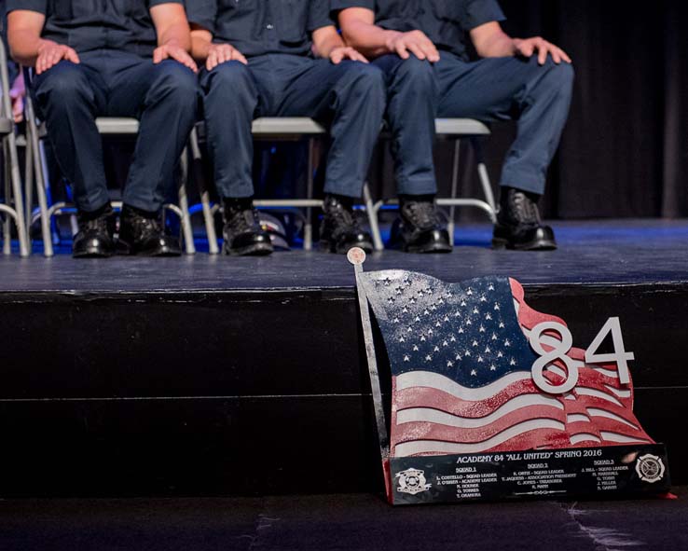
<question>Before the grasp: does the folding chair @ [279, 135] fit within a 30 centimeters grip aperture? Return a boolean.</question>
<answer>false</answer>
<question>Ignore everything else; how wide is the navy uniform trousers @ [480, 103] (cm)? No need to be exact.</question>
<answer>39</answer>
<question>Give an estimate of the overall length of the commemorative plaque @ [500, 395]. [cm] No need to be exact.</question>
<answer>72</answer>
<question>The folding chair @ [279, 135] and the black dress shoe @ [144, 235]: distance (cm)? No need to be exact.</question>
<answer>55</answer>
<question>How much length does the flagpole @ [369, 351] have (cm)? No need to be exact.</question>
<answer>46</answer>
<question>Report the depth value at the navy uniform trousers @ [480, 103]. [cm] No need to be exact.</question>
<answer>451</answer>
